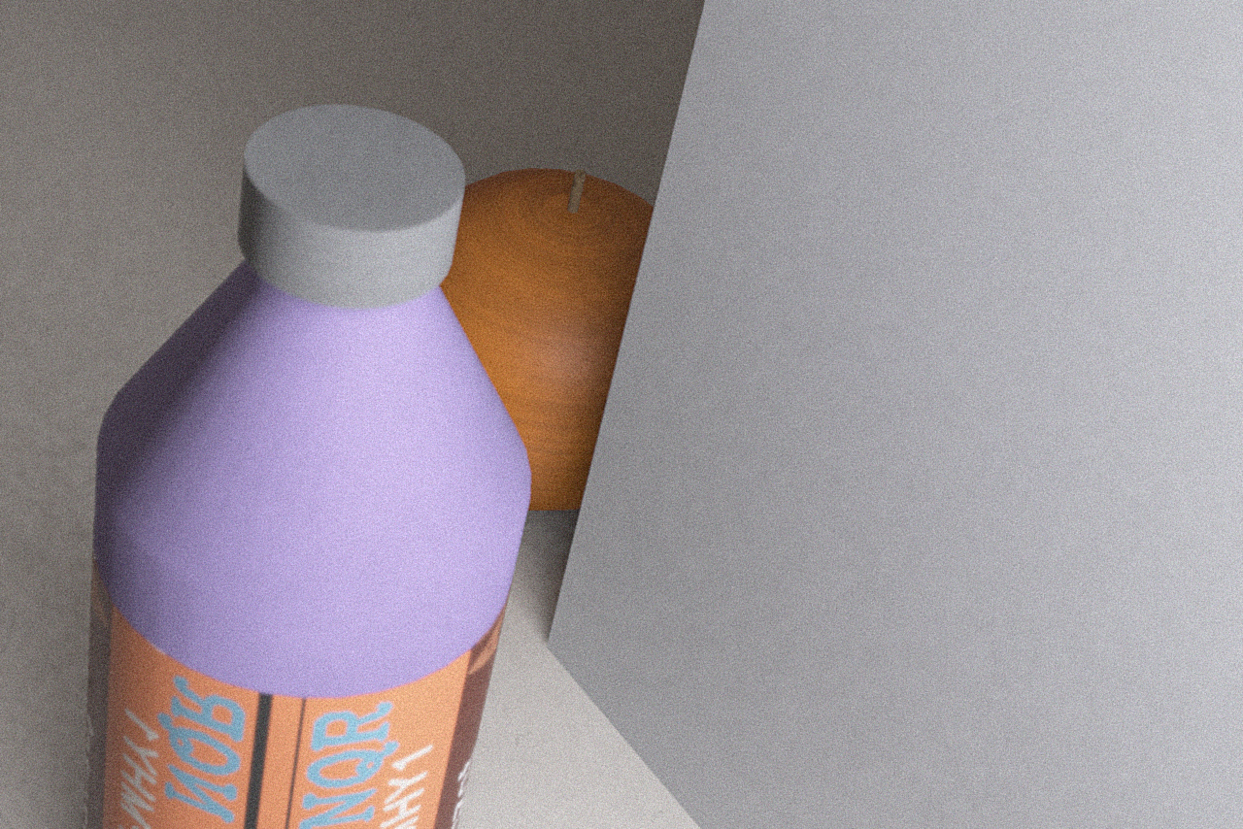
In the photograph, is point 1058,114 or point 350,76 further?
point 350,76

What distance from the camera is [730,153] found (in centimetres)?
36.2

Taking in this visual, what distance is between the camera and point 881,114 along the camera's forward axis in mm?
329

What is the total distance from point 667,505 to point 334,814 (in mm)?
113

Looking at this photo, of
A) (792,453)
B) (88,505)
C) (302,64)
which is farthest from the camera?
(302,64)

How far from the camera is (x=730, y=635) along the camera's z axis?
15.87 inches

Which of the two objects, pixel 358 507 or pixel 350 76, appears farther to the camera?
pixel 350 76

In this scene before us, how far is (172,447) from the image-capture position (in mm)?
290

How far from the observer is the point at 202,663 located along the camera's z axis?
298 mm

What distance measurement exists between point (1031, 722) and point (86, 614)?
211 mm

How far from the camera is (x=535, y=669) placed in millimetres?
457

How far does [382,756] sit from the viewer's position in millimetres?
315

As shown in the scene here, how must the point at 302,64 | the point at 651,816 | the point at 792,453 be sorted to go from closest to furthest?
the point at 792,453 → the point at 651,816 → the point at 302,64

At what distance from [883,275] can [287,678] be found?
118 millimetres

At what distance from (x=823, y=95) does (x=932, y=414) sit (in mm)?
56

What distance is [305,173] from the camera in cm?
27.5

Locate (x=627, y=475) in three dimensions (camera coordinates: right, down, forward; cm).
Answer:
(0.1, 1.2, 41.7)

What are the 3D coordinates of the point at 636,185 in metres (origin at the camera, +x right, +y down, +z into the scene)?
(0.004, -0.068, 0.610)

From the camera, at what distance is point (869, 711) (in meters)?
0.374

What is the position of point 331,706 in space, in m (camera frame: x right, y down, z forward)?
(-0.043, 0.043, 0.302)

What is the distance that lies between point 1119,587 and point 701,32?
0.397 feet

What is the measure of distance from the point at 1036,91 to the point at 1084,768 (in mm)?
111
